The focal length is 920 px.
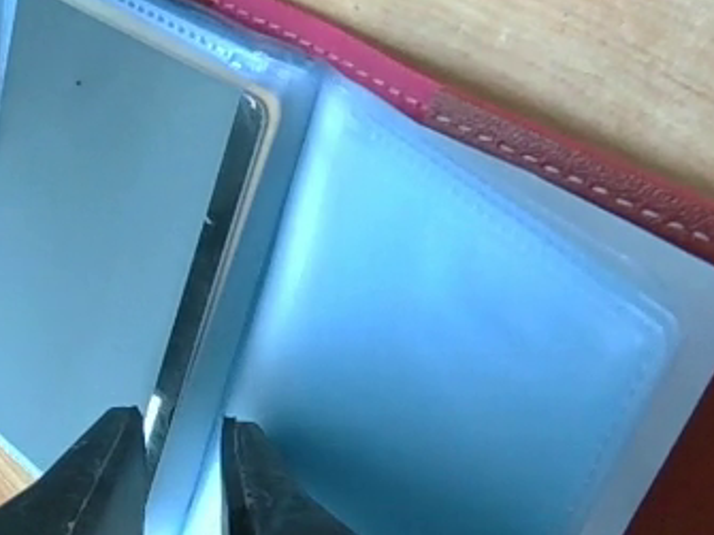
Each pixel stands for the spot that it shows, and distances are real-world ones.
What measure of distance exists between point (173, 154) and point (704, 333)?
0.251ft

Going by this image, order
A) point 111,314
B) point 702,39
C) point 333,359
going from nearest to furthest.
point 702,39
point 333,359
point 111,314

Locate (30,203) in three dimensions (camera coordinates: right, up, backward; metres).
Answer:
(-0.059, 0.012, -0.159)

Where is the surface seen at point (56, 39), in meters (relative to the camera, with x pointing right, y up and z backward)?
(-0.050, 0.038, -0.147)

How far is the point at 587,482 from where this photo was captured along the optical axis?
0.112m

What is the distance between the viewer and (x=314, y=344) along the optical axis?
0.132 meters

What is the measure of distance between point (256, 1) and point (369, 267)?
1.73 inches

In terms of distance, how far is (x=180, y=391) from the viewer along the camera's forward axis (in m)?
0.148

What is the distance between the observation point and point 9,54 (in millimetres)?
156

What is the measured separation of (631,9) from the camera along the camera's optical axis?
4.38 inches

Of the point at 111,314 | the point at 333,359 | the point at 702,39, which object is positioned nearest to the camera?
the point at 702,39

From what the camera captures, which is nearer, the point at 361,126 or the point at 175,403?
the point at 361,126

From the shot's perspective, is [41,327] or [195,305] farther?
[41,327]

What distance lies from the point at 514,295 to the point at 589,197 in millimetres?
14

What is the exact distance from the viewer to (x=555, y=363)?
111mm

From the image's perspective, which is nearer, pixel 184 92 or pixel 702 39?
pixel 702 39

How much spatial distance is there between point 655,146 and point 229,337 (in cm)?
6.7

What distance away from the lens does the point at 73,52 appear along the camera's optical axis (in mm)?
146

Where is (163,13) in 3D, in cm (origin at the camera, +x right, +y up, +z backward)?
(-3.0, 3.8, -13.7)

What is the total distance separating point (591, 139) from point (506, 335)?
26mm

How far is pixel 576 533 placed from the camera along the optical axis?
114 millimetres

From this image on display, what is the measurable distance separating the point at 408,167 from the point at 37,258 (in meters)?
0.077

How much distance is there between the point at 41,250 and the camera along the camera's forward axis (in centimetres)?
16.0
